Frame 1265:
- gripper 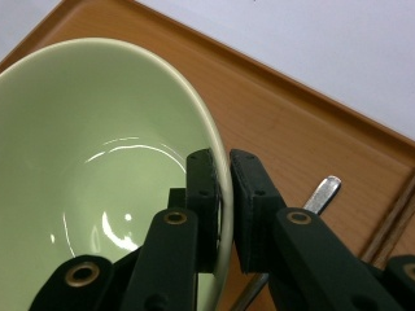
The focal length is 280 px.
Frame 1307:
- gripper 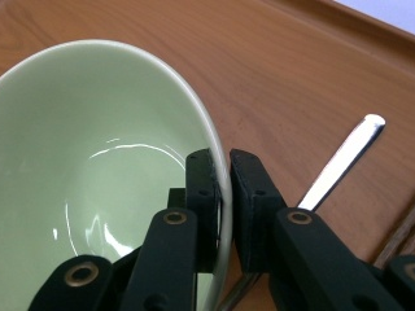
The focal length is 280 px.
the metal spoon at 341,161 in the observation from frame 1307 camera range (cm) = 13.9
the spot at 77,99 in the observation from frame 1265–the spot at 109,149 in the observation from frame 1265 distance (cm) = 3.9
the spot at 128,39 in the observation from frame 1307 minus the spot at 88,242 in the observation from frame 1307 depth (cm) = 4.2
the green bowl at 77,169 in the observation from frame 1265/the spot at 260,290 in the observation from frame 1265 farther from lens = spot at 260,290 in the observation from frame 1265
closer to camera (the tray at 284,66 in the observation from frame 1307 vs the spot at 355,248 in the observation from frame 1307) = spot at 355,248 in the observation from frame 1307
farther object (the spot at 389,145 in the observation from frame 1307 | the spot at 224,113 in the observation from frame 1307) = spot at 224,113 in the observation from frame 1307
